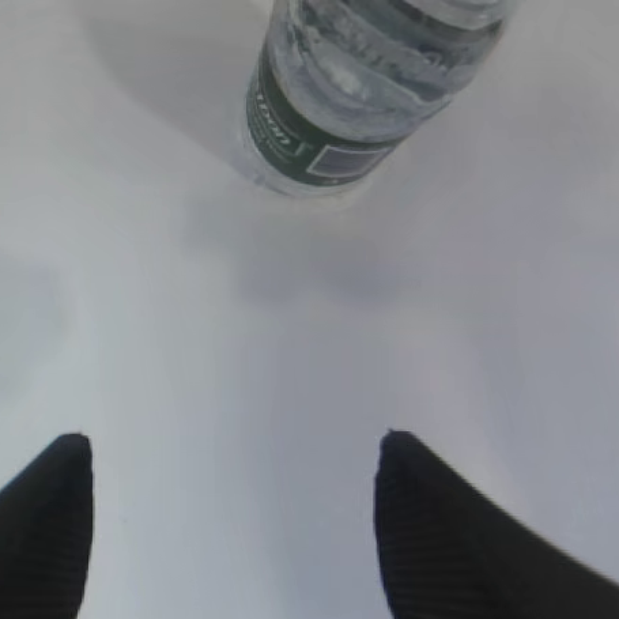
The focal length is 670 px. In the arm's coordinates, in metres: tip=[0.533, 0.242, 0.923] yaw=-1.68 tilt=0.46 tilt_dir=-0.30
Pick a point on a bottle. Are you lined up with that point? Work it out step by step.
Bottle: pixel (353, 74)
Where the gripper would land: (195, 415)
Error right in the image ≈ 0.033 m
Error up in the image ≈ 0.093 m
Image right, in the arm's axes = (cos(yaw), sin(yaw)) = (cos(-1.68), sin(-1.68)) = (-0.109, -0.994)
Image up, in the arm's axes = (-sin(yaw), cos(yaw)) = (0.994, -0.109)
Move = error right × image right + error up × image up = 0.033 × (-0.109, -0.994) + 0.093 × (0.994, -0.109) = (0.089, -0.043) m
Goal = tip + move = (0.533, 0.242) + (0.089, -0.043) = (0.622, 0.199) m
Distance to move = √(0.089² + (-0.043)²) = 0.099 m
Lined up (within 0.02 m)? 0.099 ≥ 0.02, so no
